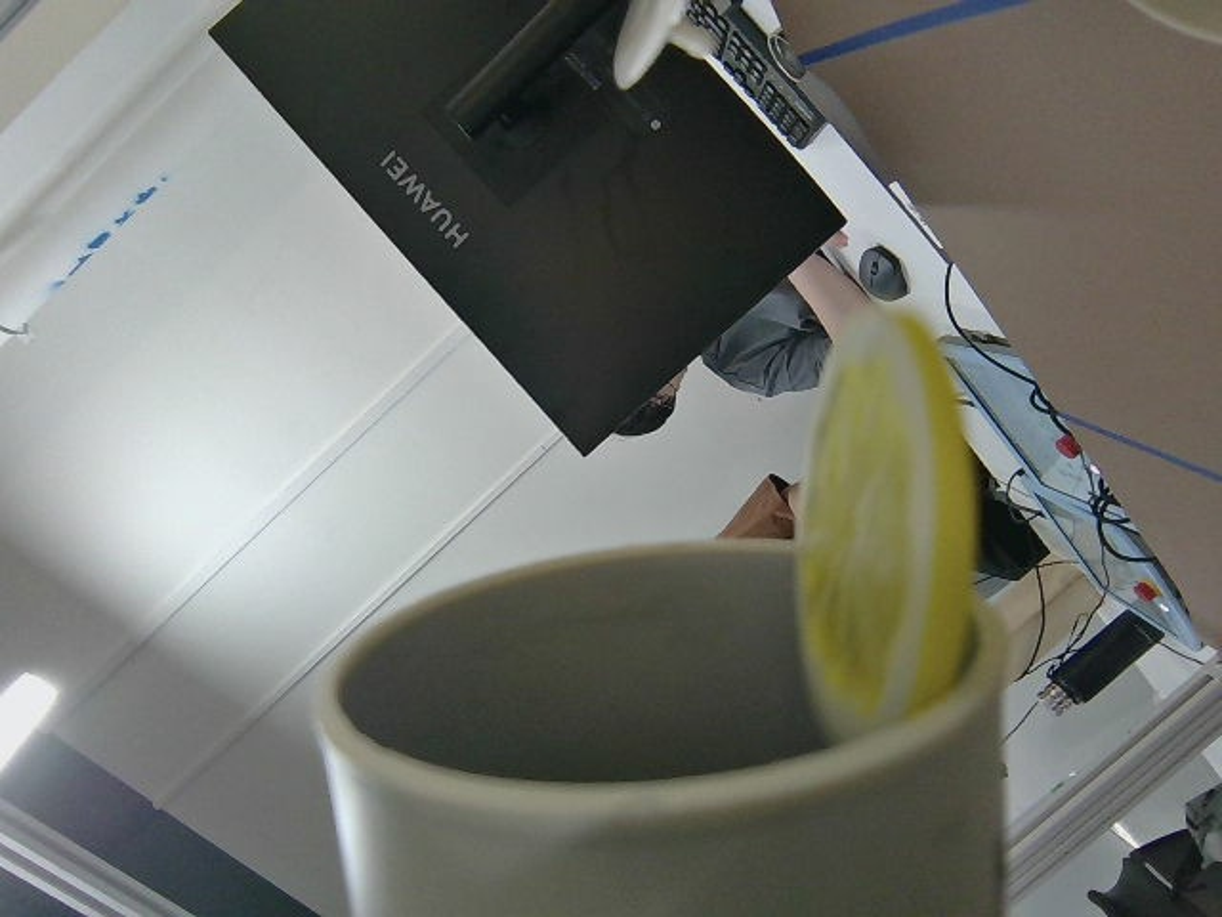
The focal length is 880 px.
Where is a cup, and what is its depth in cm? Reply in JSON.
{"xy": [583, 736], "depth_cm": 14.8}
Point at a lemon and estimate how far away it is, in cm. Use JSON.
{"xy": [888, 507], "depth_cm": 12.7}
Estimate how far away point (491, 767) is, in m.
0.140
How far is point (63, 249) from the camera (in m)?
2.248
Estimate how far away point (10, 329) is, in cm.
230.5
